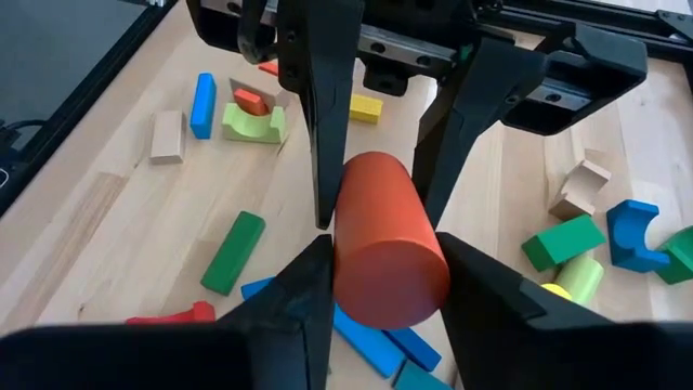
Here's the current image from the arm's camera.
<question>If the only one of the green cylinder at (x=580, y=274) and the red cylinder at (x=391, y=272) left unmoved is the one nearest the lens, is the green cylinder at (x=580, y=274) left unmoved?</question>
<answer>no</answer>
<question>With the gripper at the image centre, which of its sides is less likely to bump the green cylinder at (x=580, y=274), left or right?</question>
<answer>left</answer>
<question>From the camera's view, which side of the red cylinder at (x=391, y=272) should I push, right or left, to slide it toward the green cylinder at (x=580, y=274)?</question>
<answer>left</answer>
